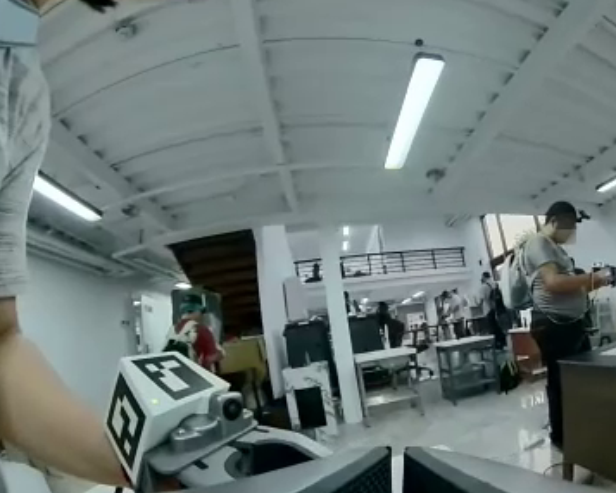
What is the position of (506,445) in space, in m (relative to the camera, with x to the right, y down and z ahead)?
(1.371, 1.414, 1.125)

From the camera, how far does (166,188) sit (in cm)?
264.4

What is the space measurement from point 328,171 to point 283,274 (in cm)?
211.6

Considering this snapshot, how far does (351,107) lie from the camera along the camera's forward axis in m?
2.20

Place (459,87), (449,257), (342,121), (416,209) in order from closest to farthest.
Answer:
(459,87) → (342,121) → (416,209) → (449,257)

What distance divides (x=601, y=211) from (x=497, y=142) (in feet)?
9.60

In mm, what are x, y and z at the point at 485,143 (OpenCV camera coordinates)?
(1619, -1114, 2165)

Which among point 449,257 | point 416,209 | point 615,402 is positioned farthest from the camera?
point 449,257

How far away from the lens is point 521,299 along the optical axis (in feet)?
4.17

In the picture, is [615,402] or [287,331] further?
[287,331]

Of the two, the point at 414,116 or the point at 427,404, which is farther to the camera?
the point at 427,404

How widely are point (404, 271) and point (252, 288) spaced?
261.1 centimetres

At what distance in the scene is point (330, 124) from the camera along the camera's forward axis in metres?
2.40

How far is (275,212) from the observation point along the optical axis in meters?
3.42

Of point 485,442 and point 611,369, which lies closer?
point 611,369

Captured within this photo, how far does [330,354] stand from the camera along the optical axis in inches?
117.50

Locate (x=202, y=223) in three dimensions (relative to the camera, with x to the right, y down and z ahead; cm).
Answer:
(-134.0, -32.4, 349.9)

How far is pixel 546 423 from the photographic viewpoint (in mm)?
1186

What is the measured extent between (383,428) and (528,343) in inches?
90.60

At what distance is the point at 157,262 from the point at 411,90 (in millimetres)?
4117

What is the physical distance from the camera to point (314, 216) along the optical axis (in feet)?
11.15

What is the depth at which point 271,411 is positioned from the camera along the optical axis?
2703 mm

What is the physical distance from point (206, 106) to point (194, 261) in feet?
8.34
